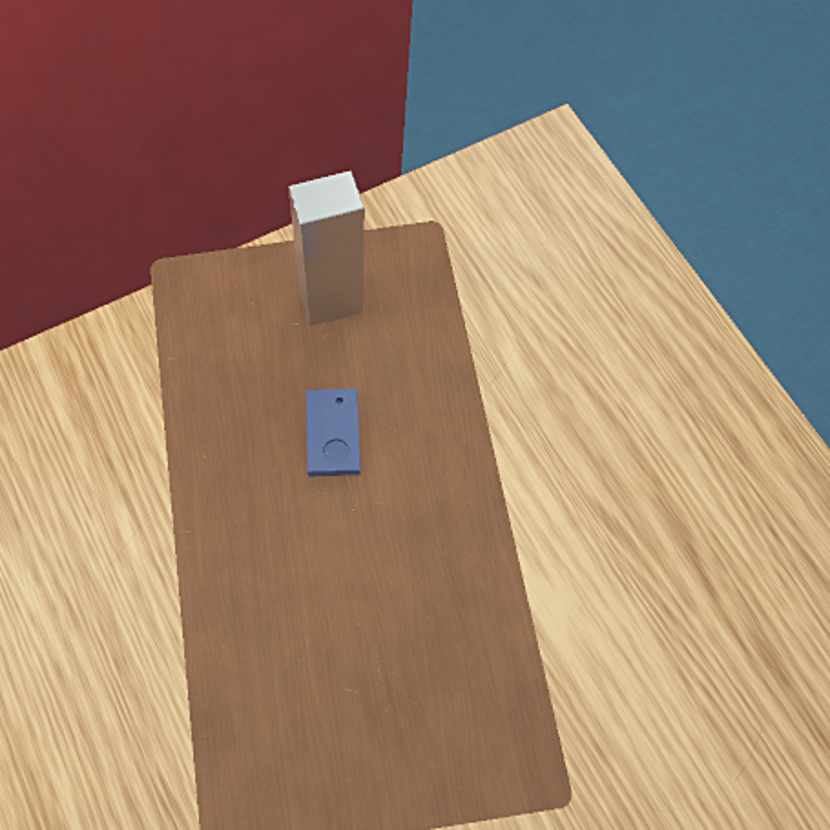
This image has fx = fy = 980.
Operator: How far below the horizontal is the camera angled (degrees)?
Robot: 67
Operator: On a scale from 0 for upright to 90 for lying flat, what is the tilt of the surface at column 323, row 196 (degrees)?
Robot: 90
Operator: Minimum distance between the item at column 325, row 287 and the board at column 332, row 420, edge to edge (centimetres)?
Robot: 6.5
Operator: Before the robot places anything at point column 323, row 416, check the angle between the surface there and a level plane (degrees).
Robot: 0
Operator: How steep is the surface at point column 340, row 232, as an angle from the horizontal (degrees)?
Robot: 90
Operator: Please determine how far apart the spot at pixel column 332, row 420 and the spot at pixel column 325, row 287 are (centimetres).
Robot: 10.7
